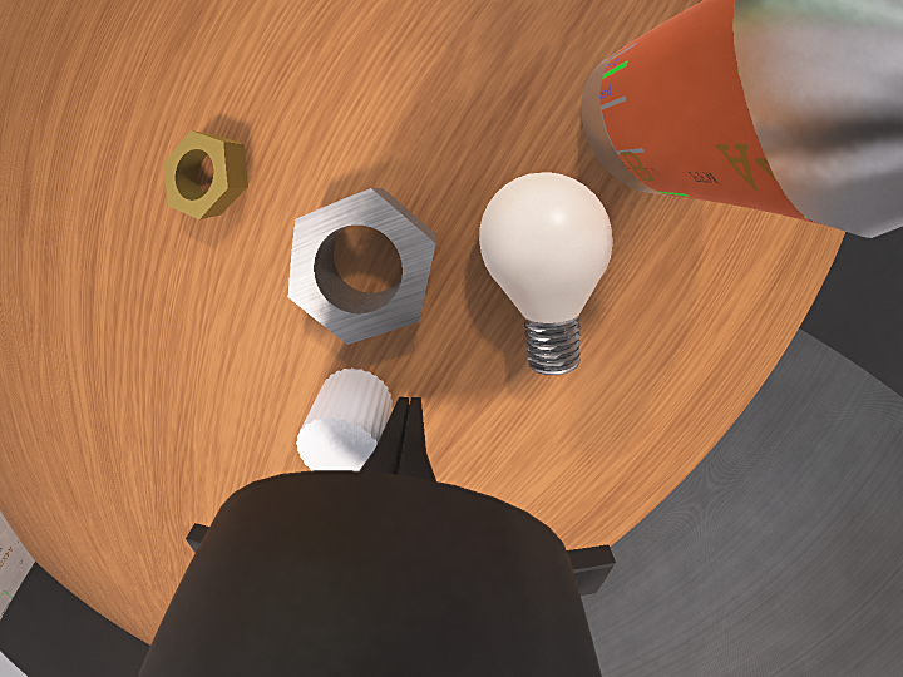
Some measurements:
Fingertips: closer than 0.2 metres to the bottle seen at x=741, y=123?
yes
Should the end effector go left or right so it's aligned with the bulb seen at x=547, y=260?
Easy: right.
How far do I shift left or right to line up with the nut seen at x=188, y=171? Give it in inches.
For the nut seen at x=188, y=171: 2.9 inches left.
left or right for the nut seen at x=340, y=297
I'm going with left.
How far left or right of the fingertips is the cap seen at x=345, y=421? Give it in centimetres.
Approximately 1.7 centimetres left.
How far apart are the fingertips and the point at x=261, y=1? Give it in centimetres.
Approximately 15.7 centimetres.
